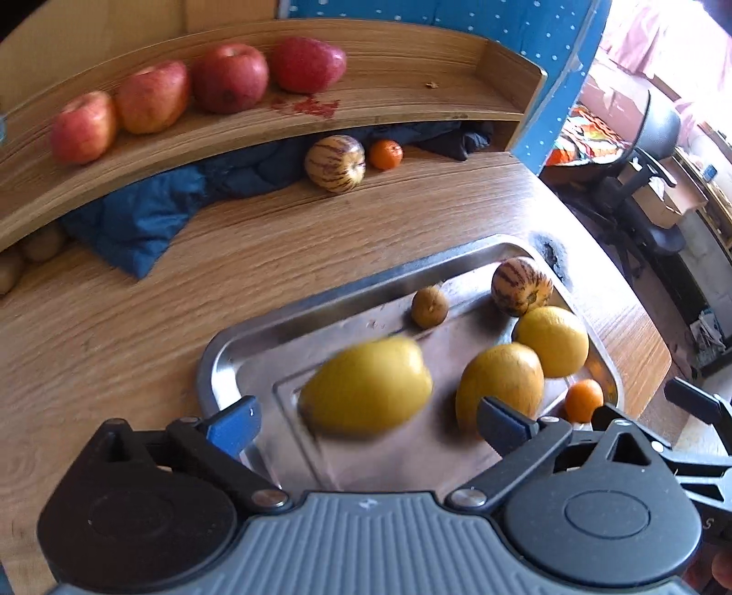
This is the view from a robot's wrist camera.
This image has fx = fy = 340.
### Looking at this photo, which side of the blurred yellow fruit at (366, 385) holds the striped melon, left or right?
right

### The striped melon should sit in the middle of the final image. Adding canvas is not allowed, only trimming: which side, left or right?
left

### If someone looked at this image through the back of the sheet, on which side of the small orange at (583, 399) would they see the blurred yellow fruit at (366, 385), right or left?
right

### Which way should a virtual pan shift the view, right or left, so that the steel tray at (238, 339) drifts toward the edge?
right

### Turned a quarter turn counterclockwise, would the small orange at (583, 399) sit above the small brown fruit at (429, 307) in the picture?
yes

